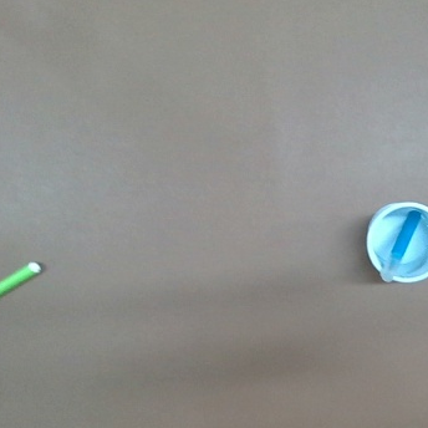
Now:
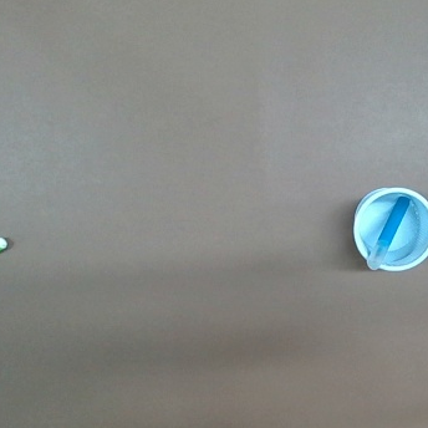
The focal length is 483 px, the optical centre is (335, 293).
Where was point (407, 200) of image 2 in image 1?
[418, 214]
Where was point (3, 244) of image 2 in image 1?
[36, 269]
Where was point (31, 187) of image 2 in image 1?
[62, 214]
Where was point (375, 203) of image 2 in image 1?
[387, 218]
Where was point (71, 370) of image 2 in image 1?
[100, 387]
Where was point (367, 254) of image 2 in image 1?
[381, 267]
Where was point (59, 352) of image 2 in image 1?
[88, 370]
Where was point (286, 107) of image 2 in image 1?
[299, 130]
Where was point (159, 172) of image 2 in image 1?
[181, 195]
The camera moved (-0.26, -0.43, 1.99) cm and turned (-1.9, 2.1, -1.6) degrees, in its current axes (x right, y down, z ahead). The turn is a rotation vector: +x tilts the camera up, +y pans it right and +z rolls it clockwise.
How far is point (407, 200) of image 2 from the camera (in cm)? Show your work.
Match in image 1: (418, 214)
Lens distortion: small
With the camera's turn undone = (418, 214) rotated by (1.9, -2.1, 1.6) degrees = (403, 200)
Parallax in x = 403 - 407 = -4 px, too small to triangulate
Depth by eye ≈ 55.8 cm
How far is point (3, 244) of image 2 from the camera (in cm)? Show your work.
Match in image 1: (36, 269)
Lens distortion: too large to triangulate
Depth by eye ≈ 60.9 cm
